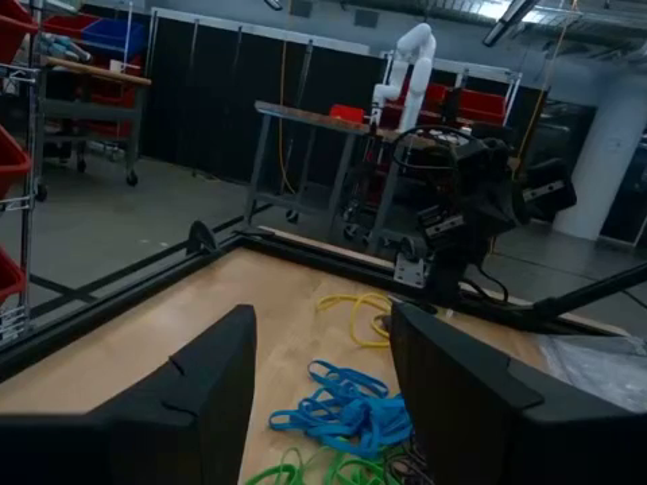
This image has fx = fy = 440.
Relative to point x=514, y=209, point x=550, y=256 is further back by 3.91 meters.
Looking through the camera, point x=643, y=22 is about 4.04 meters away.
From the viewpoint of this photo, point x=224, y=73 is 4.42 meters away.
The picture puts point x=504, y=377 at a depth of 0.07 meters.
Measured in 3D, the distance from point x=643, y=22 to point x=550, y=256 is 2.19 meters.
